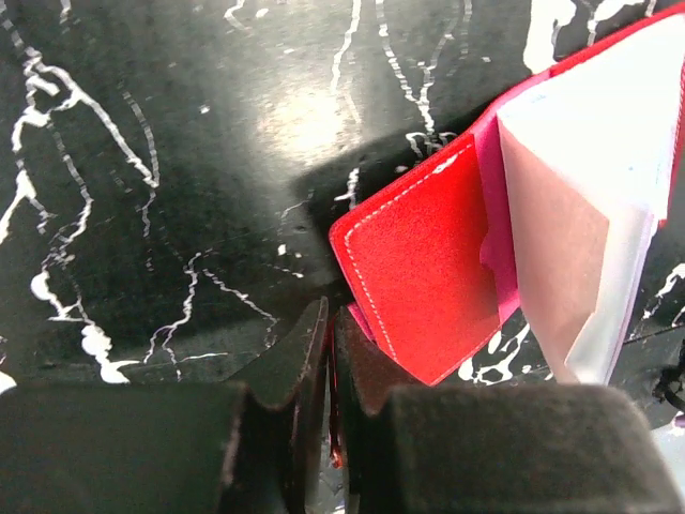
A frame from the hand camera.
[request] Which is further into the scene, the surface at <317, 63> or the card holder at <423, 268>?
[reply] The card holder at <423, 268>.
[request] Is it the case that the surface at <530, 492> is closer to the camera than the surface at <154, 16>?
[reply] Yes.
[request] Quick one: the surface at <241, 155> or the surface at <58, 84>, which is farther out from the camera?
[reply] The surface at <241, 155>.
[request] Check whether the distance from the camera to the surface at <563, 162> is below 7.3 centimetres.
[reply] No.
